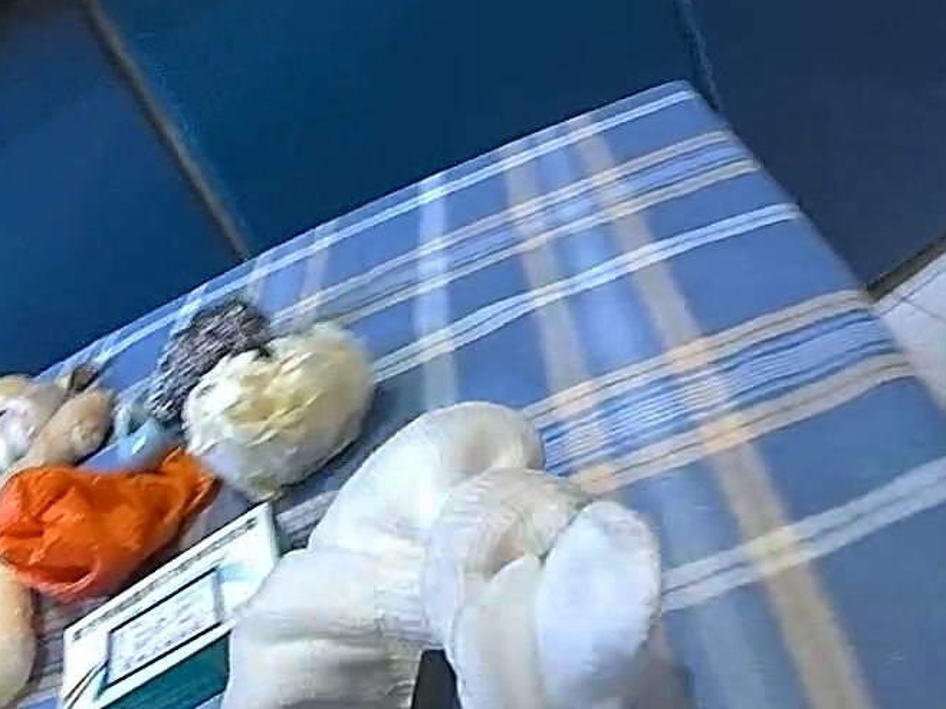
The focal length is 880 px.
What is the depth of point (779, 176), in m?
0.903
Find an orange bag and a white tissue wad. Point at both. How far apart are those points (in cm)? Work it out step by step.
Orange bag: at (72, 535), depth ≈ 27.4 cm
White tissue wad: at (272, 413), depth ≈ 29.4 cm
Difference in the image plane ≈ 8.0 cm
Depth difference = 29.4 − 27.4 = 2.0 cm
Total distance = √(difference in the image plane² + depth difference²) = √(8.0² + 2.0²) = 8.2 cm
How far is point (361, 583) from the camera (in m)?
0.126
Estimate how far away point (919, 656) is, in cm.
17.7
